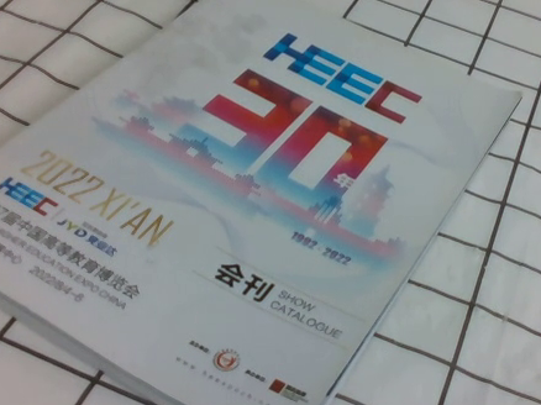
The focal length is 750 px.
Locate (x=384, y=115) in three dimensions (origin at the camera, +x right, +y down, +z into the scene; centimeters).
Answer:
(6.9, -5.3, 45.3)

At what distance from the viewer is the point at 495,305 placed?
376 millimetres

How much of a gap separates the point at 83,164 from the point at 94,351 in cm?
11.0

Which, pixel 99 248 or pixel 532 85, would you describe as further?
pixel 532 85

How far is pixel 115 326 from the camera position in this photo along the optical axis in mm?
335

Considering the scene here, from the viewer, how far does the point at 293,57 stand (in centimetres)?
47.7

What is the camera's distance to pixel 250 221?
38.2 cm

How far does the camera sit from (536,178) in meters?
0.442

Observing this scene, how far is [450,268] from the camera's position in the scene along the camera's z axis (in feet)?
1.276

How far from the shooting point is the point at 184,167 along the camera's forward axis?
15.83 inches

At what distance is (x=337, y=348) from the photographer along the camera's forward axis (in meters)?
0.336

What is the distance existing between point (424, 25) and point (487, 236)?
190 mm

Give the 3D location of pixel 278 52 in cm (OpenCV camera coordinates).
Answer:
(0.5, -9.5, 47.9)

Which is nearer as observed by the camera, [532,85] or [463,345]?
[463,345]

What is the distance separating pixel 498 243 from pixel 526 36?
7.97 inches

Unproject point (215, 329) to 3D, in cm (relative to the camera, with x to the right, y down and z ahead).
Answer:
(-2.5, 5.7, 33.7)

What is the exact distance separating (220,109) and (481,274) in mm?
173

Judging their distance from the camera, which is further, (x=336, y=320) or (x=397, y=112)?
(x=397, y=112)

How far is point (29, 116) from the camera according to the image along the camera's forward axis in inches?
16.88

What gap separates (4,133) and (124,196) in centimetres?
8.5

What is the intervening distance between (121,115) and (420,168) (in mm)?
170
